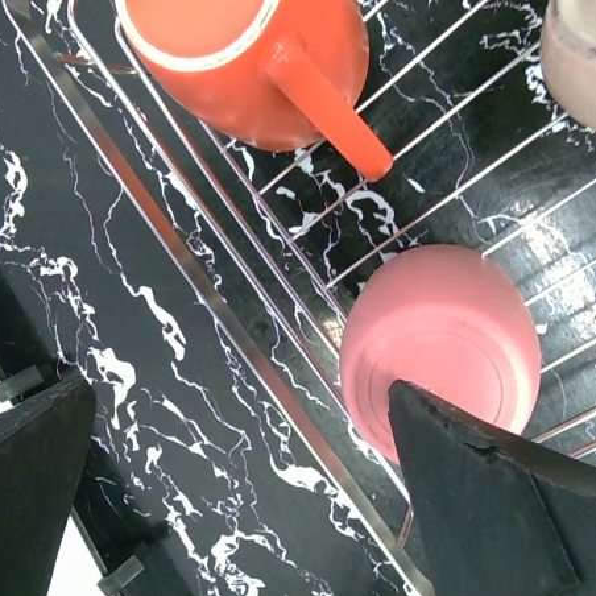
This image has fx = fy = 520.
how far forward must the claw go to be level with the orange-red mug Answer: about 81 mm
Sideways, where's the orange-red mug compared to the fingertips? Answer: right by 8 mm
